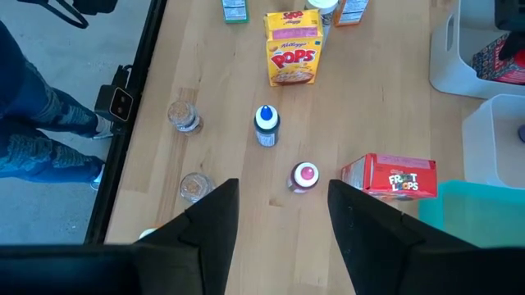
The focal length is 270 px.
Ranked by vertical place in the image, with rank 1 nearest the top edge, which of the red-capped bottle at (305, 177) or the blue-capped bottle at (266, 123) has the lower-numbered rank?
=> The blue-capped bottle
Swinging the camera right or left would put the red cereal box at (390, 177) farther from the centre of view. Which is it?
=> Left
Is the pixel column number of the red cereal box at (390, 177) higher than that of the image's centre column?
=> Yes
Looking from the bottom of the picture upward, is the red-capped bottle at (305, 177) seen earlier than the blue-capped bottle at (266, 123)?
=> Yes
